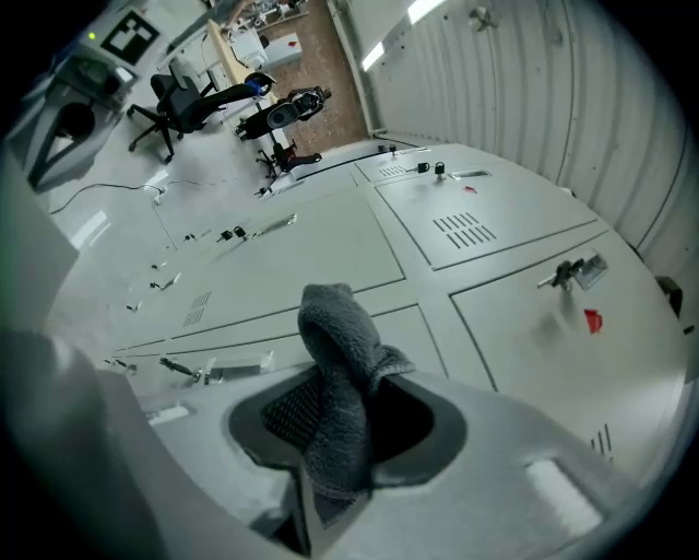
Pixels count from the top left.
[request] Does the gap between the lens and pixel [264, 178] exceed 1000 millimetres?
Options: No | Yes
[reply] Yes
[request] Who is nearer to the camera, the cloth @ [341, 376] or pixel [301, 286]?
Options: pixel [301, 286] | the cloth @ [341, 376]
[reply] the cloth @ [341, 376]
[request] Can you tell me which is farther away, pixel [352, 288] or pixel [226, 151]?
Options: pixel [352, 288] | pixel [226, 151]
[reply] pixel [226, 151]
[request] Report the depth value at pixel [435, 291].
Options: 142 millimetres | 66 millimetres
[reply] 142 millimetres
